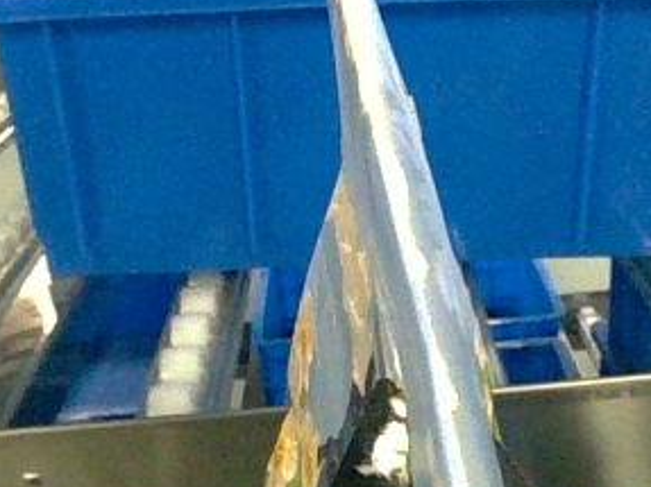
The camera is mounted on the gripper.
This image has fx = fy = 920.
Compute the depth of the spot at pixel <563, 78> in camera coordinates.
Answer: Roughly 514 mm from the viewpoint.
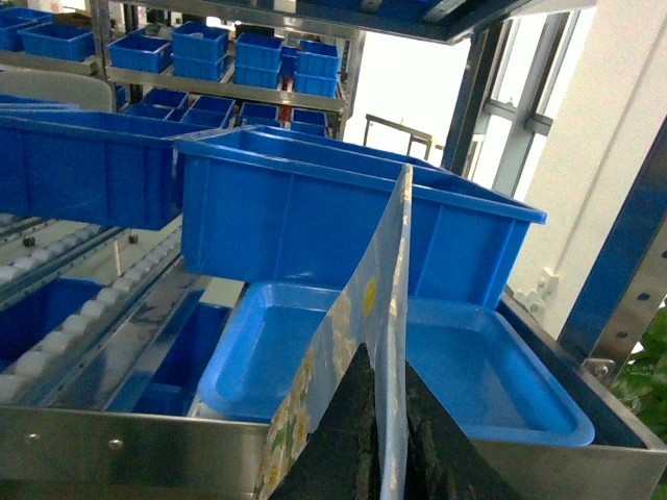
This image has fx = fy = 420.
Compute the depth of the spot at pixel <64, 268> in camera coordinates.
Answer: Roughly 604 mm from the viewpoint.
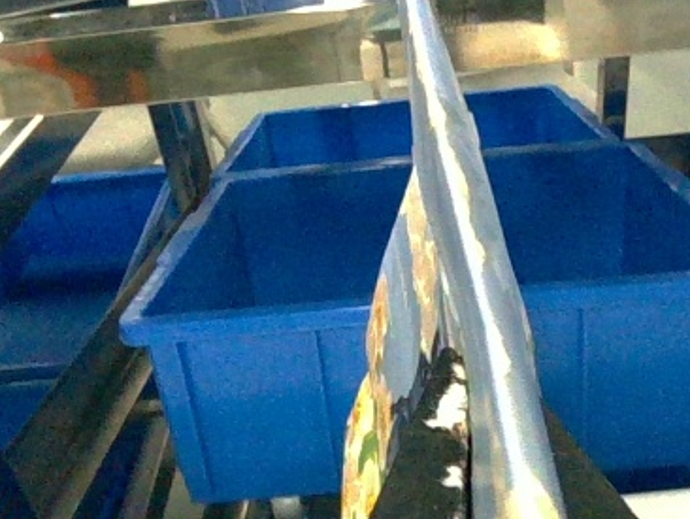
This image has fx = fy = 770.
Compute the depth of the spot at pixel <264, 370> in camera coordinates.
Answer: Roughly 569 mm from the viewpoint.
